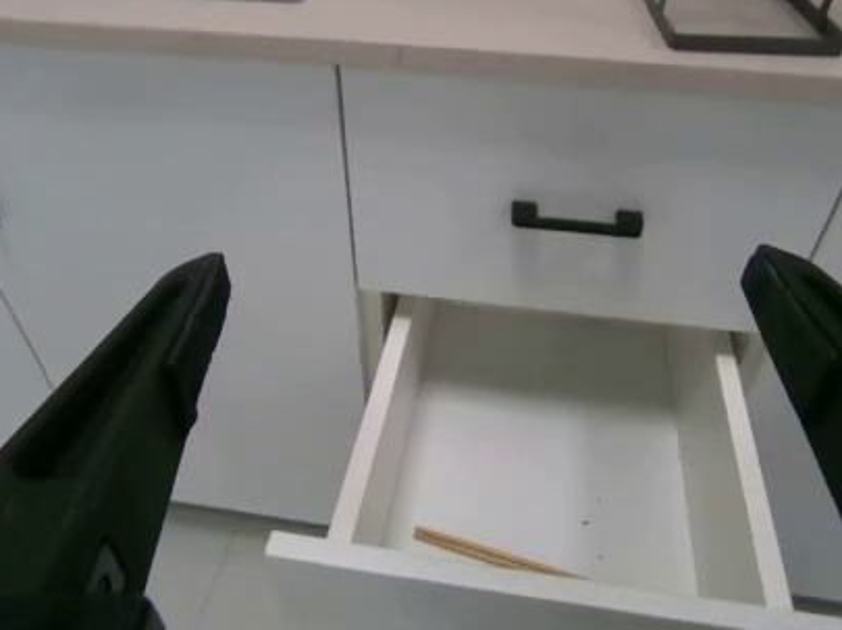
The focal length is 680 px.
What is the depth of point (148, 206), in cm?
60.3
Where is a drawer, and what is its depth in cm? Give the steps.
Position in the image: (728, 169)
Edge pixels: (349, 183), (824, 221)
Size in pixels = sqrt((824 - 349)**2 + (221 - 183)**2) = 477 px
True size ~ 37.3 cm
Depth = focal length * true size / size in pixels = 680 * 37.3 / 477 = 53.2 cm
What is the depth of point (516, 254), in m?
0.58
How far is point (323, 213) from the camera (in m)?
0.58
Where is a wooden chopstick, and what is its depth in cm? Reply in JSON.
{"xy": [429, 535], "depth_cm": 64.3}
